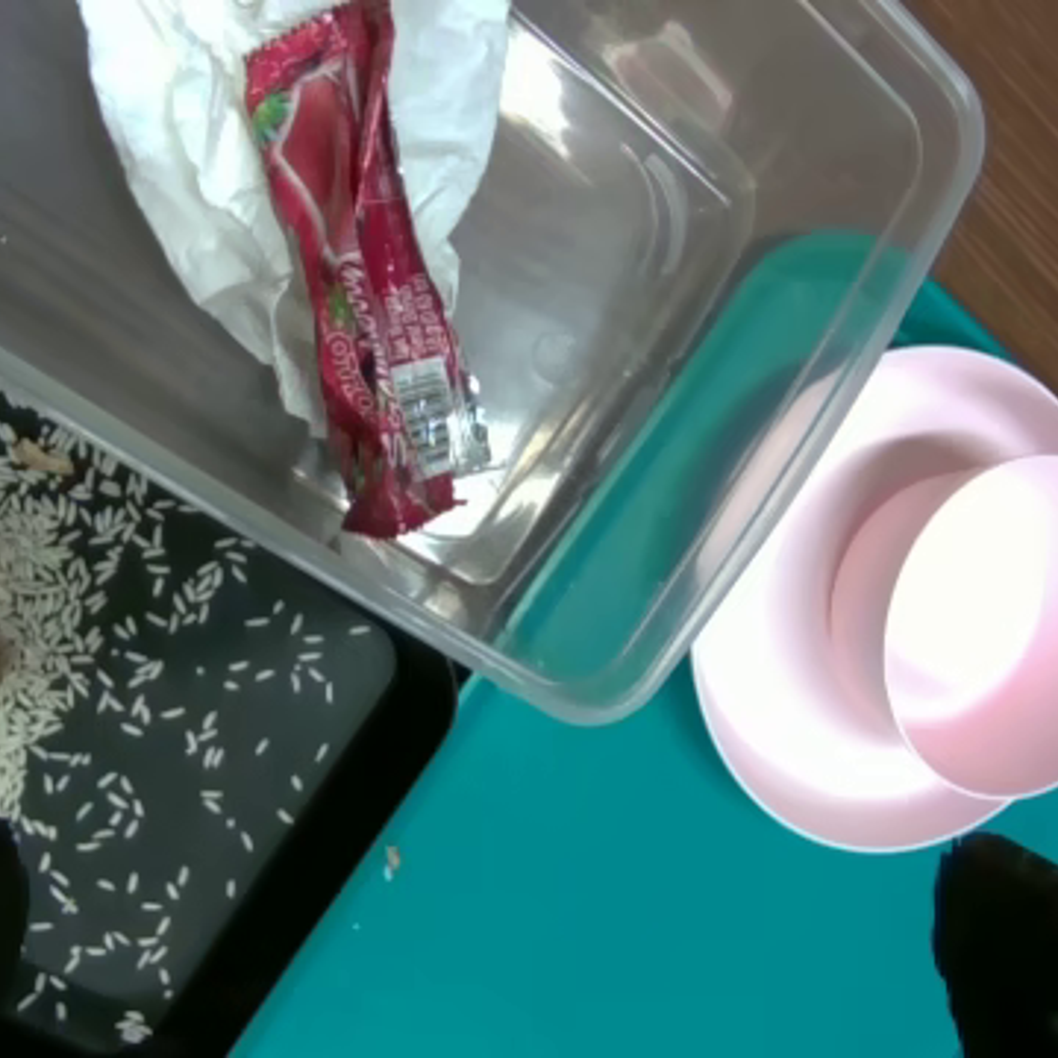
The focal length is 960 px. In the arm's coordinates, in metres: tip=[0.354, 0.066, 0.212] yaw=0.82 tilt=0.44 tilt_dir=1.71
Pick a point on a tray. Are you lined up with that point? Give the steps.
Tray: pixel (603, 915)
Spot straight below the gripper: (285, 560)
Offset right in the image ≈ 0.112 m
Offset up in the image ≈ -0.135 m
Image right, in the arm's axes = (cos(yaw), sin(yaw)) = (cos(0.82), sin(0.82)) = (0.682, 0.731)
Image up, in the arm's axes = (-sin(yaw), cos(yaw)) = (-0.731, 0.682)
Move = offset right × image right + offset up × image up = 0.112 × (0.682, 0.731) + (-0.135) × (-0.731, 0.682) = (0.175, -0.010) m
Goal = tip + move = (0.354, 0.066) + (0.175, -0.010) = (0.529, 0.056) m
Distance to move = √(0.175² + (-0.010)²) = 0.175 m
Lined up (within 0.02 m)? 0.175 ≥ 0.02, so no
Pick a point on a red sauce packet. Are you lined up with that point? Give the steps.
Red sauce packet: pixel (321, 69)
Spot straight below the gripper: (285, 560)
Offset right in the image ≈ 0.007 m
Offset up in the image ≈ 0.133 m
Image right, in the arm's axes = (cos(yaw), sin(yaw)) = (cos(0.82), sin(0.82)) = (0.682, 0.731)
Image up, in the arm's axes = (-sin(yaw), cos(yaw)) = (-0.731, 0.682)
Move = offset right × image right + offset up × image up = 0.007 × (0.682, 0.731) + 0.133 × (-0.731, 0.682) = (-0.092, 0.096) m
Goal = tip + move = (0.354, 0.066) + (-0.092, 0.096) = (0.262, 0.162) m
Distance to move = √((-0.092)² + 0.096²) = 0.133 m
Lined up (within 0.02 m)? 0.133 ≥ 0.02, so no
